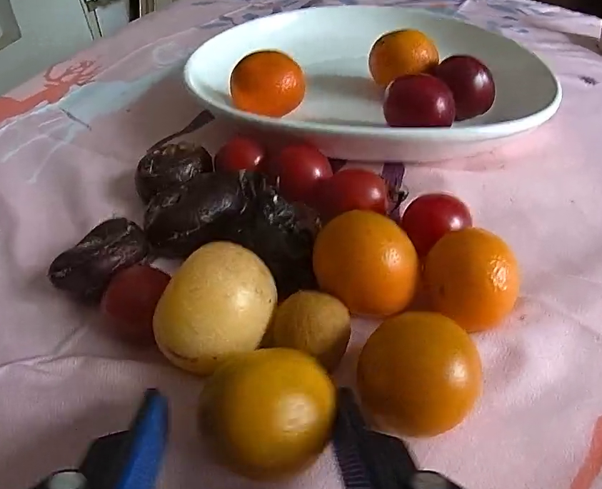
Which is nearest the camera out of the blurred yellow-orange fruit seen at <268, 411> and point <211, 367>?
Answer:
The blurred yellow-orange fruit seen at <268, 411>.
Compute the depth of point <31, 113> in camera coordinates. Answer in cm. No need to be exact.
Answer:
Approximately 34 centimeters.
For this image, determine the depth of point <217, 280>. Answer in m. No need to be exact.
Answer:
Approximately 0.13 meters.
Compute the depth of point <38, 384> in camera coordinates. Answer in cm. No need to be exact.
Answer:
Approximately 13 centimeters.
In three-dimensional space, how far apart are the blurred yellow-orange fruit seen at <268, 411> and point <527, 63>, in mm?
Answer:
Approximately 309 millimeters.
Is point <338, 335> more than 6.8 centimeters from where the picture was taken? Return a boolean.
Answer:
True
